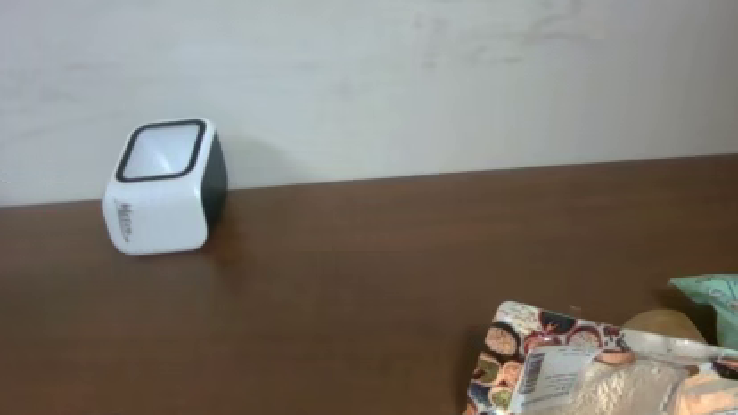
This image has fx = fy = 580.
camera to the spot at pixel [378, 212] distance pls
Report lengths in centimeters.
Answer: About 55.8 cm.
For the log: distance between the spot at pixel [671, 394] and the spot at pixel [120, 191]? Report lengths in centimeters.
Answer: Roughly 46.6 cm in a straight line.
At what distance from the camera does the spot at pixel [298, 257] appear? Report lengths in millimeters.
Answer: Around 499 mm.
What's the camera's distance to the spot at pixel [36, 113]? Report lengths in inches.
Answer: The depth is 25.3 in.
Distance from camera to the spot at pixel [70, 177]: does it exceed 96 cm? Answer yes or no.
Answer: No.
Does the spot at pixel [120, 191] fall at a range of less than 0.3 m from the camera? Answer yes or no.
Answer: No.
